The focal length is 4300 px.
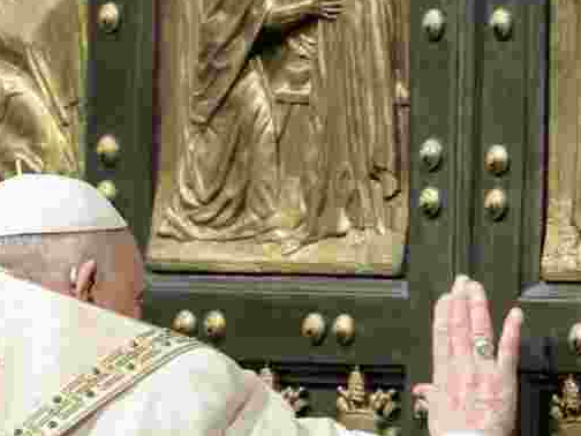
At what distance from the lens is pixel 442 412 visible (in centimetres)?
826

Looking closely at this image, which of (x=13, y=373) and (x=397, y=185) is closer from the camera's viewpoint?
(x=13, y=373)

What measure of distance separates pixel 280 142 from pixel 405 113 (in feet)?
1.01

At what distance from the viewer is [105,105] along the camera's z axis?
9.35 meters

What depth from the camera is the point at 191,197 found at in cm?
920

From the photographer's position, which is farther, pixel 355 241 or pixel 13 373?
pixel 355 241

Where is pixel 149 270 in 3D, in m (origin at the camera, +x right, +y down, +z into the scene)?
(-0.30, 0.11, 9.26)

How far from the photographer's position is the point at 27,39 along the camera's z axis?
9.51 meters

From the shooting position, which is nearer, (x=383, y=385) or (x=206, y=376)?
(x=206, y=376)

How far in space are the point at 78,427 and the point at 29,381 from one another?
15 centimetres

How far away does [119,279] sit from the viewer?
7871 millimetres

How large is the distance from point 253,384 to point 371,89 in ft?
5.36

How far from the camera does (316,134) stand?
9.05 meters

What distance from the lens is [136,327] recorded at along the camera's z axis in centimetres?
738

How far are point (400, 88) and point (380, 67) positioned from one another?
6 cm

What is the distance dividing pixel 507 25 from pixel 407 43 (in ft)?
0.90

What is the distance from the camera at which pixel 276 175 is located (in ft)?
29.8

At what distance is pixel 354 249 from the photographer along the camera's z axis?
8965 millimetres

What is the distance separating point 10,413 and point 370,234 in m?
1.92

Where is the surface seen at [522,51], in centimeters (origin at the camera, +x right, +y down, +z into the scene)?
(47, -34, 875)

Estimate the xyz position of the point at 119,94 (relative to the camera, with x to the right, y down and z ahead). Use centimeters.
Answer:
(-37, -27, 934)
